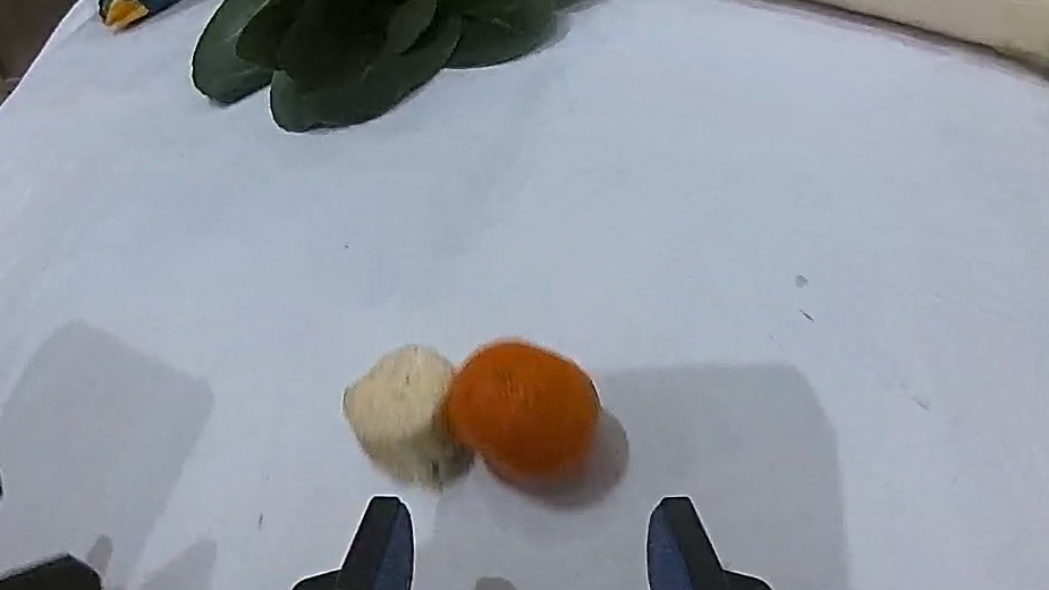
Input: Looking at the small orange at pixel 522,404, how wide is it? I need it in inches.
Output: roughly 1.3 inches
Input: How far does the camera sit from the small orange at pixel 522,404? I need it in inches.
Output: The depth is 5.6 inches.
